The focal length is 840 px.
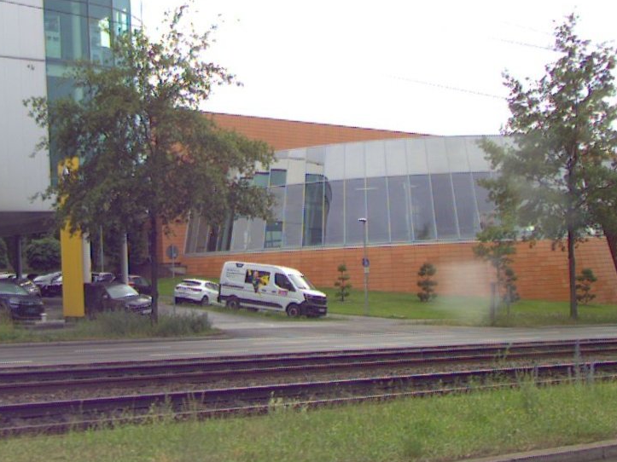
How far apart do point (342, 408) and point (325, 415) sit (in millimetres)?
375

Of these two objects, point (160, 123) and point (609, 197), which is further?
point (609, 197)

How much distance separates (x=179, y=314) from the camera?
2909cm

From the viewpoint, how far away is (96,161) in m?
26.5

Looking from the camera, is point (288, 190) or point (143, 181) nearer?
point (143, 181)

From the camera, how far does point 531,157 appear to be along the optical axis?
43285 mm

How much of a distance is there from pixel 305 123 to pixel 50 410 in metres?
71.6

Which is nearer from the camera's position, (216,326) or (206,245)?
(216,326)

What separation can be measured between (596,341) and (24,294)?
19939 mm

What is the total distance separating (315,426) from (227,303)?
34.7 meters

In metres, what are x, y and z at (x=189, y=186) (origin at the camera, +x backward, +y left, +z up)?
(-26.33, 3.75, 1.37)

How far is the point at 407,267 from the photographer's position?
59.6m

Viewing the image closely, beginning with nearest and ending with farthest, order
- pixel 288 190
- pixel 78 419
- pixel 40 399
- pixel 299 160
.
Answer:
pixel 78 419 < pixel 40 399 < pixel 299 160 < pixel 288 190

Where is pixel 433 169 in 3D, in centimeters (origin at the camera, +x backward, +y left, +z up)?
(-6254, -843, 411)

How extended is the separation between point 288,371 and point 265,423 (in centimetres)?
627

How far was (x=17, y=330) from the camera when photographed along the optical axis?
24.2 metres

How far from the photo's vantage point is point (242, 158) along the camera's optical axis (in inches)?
1156

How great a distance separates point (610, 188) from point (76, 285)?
84.1 feet

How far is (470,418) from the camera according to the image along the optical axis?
8236 millimetres

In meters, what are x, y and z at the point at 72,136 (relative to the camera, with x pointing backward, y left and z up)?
(-27.58, 7.93, 3.11)

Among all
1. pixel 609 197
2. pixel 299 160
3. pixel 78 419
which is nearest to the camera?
pixel 78 419

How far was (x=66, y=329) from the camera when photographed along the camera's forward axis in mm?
25353

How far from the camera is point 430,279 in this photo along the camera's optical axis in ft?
195
